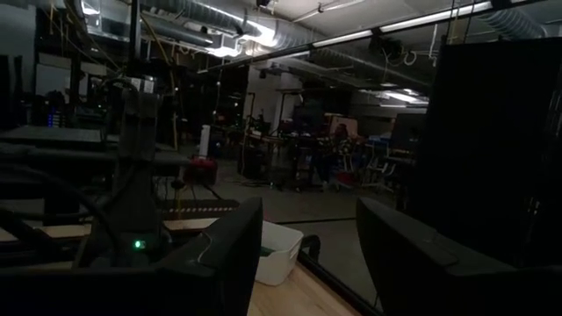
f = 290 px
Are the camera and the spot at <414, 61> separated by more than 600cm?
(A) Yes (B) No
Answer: (B) No
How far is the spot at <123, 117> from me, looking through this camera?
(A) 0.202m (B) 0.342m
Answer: (B) 0.342m
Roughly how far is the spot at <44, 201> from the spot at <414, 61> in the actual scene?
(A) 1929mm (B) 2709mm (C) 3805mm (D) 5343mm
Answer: (D) 5343mm
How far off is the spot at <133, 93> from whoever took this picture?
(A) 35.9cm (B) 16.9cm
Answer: (A) 35.9cm
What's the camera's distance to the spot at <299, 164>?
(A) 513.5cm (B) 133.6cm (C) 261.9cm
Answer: (A) 513.5cm
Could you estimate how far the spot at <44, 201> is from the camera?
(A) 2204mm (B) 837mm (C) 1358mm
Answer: (B) 837mm
